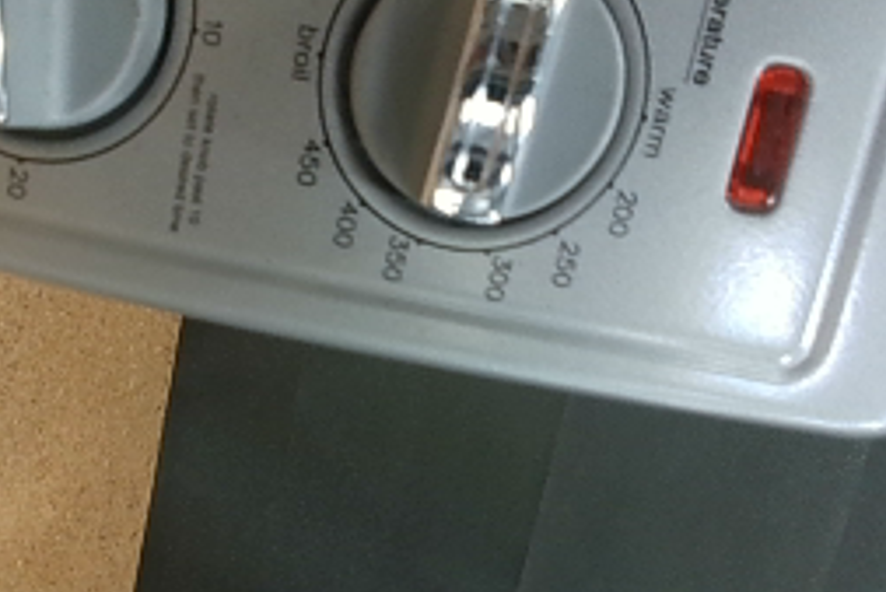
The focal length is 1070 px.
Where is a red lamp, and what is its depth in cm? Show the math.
Location: (772, 138)
Opposite edges: (748, 213), (790, 64)
Apparent span = √((790 - 748)² + (213 - 64)²) = 155 px
True span ≈ 2.0 cm
Depth = focal length × true span / apparent span = 1070 × 2.0 / 155 = 13.8 cm
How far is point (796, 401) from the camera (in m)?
0.153
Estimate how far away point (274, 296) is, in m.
0.151
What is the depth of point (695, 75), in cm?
14.2
